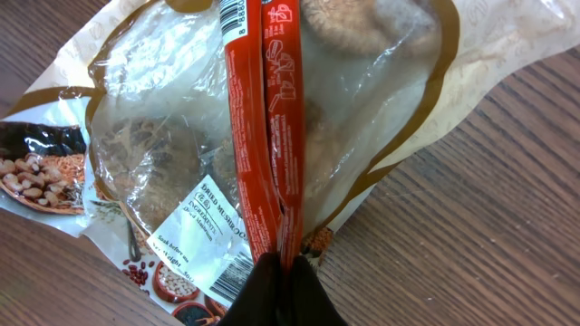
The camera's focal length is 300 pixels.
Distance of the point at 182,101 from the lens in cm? 11.8 cm.
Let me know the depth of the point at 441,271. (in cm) 12.9 cm.
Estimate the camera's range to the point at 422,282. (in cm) 13.1 cm.
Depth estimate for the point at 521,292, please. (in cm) 12.4 cm.
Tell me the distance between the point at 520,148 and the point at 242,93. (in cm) 11.1 cm.
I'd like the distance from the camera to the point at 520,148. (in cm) 11.6 cm.
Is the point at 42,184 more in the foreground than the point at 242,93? Nope.
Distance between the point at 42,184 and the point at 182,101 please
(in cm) 7.0 cm.
